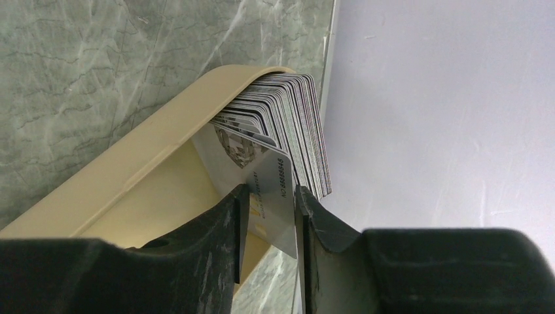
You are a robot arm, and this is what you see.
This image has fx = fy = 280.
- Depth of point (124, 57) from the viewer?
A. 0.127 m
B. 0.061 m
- A.
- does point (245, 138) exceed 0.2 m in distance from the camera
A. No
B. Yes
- A.
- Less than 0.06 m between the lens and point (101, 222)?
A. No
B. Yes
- A.
